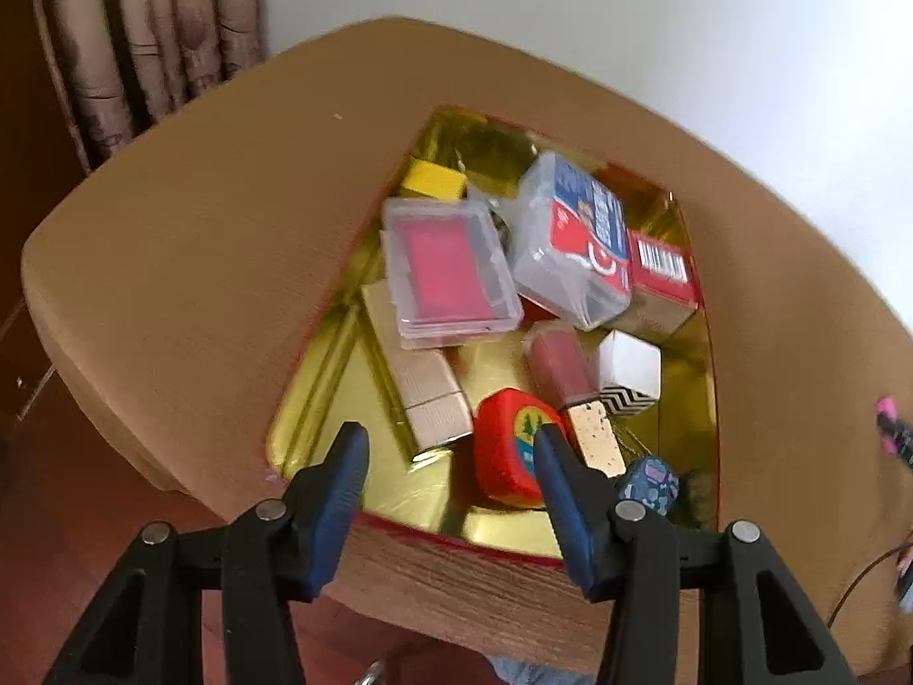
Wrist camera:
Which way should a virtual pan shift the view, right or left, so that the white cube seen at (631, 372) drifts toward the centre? right
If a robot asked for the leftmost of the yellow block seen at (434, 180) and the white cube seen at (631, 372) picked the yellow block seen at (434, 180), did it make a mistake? no
